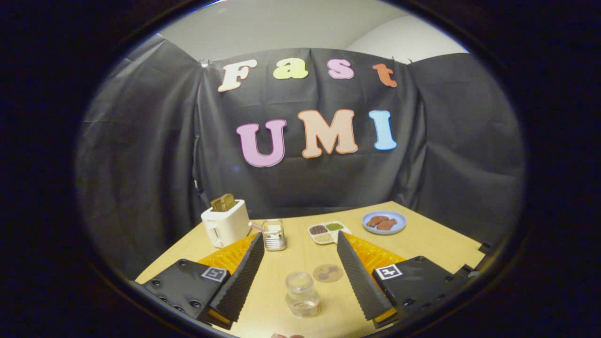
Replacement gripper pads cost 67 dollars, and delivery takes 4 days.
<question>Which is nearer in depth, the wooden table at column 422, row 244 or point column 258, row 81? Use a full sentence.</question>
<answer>Of the wooden table at column 422, row 244 and point column 258, row 81, the lower depth value goes to the wooden table at column 422, row 244.</answer>
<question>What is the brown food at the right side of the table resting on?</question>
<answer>The brown food is on a light blue plate.</answer>
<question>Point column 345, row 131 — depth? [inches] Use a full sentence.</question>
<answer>From the look of it, point column 345, row 131 is 33.5 inches from the camera.</answer>
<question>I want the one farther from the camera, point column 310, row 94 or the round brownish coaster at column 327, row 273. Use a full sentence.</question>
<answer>Comparing point column 310, row 94 with the round brownish coaster at column 327, row 273, the object at greater depth is point column 310, row 94.</answer>
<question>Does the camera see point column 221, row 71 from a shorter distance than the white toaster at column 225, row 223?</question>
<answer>No.</answer>
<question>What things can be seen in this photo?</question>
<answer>A toaster with bread, a glass jar, a plate of brown food, a divided dish, a striped container, a table, gripper jaws and colorful letters on a black curtain.</answer>
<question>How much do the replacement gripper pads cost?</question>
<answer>67 dollars</answer>
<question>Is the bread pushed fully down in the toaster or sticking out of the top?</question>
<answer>Sticking out of the top</answer>
